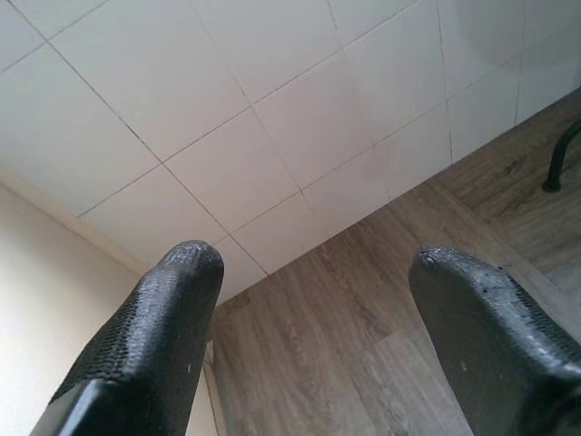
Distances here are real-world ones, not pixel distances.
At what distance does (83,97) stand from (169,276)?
2.007 feet

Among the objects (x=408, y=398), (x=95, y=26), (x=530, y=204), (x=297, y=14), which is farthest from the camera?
(x=530, y=204)

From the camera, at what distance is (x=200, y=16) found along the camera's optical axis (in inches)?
21.83

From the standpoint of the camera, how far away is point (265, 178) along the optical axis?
0.807m

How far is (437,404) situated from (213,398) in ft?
1.582

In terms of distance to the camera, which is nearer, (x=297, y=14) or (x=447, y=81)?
(x=297, y=14)

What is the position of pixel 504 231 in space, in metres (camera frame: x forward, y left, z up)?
(0.841, -0.482, -0.029)

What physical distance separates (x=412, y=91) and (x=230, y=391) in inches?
31.44

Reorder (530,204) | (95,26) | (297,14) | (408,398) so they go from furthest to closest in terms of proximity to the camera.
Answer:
(530,204), (408,398), (297,14), (95,26)

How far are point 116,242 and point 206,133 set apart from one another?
0.310m

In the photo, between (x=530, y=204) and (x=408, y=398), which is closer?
(x=408, y=398)

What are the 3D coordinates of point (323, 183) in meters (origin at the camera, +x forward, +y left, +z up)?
(0.875, -0.072, 0.081)

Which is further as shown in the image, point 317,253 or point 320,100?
point 317,253

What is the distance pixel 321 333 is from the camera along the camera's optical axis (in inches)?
33.90

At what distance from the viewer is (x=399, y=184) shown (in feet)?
3.199

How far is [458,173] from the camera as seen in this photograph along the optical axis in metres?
0.971

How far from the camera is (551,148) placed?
907mm

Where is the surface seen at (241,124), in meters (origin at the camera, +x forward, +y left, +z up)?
(0.701, 0.097, 0.177)

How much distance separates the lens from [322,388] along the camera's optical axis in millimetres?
791

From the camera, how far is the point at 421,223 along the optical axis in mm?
928

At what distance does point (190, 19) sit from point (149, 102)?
5.78 inches

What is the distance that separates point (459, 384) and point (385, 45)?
2.418 ft

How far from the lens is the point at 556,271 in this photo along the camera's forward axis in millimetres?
757
